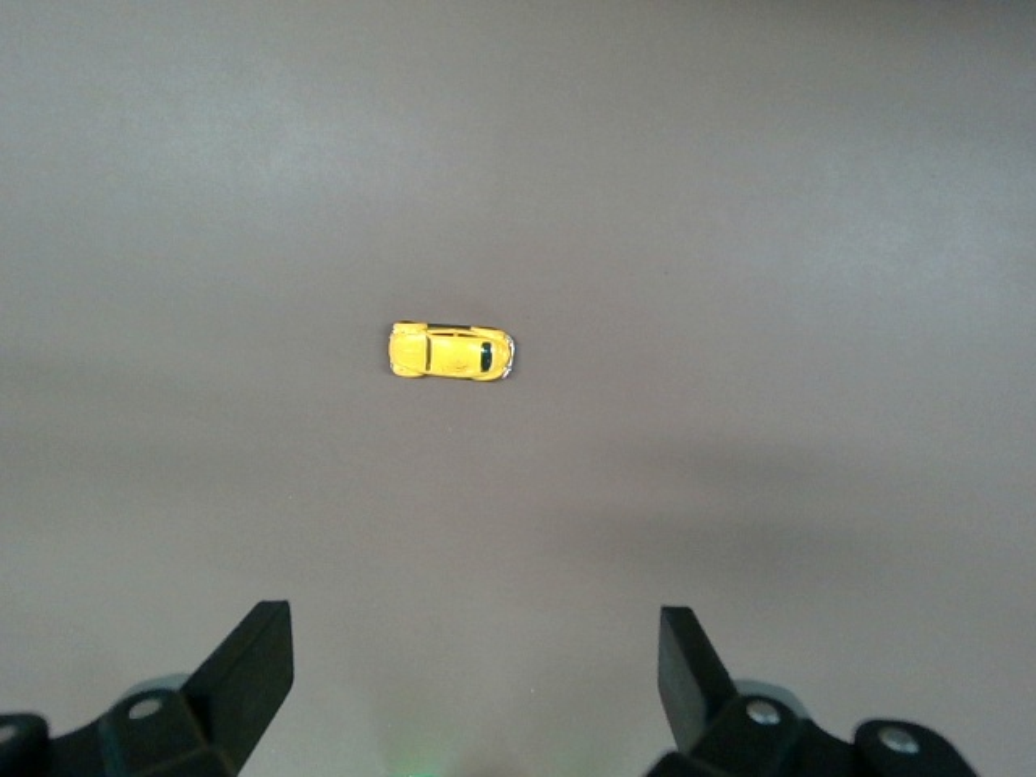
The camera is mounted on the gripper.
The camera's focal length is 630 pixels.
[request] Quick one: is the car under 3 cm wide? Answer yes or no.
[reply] no
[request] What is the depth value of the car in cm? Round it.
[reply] The estimated depth of the car from the camera is 53 cm.
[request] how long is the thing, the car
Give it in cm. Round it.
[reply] The overall length of the car works out to 11 cm.
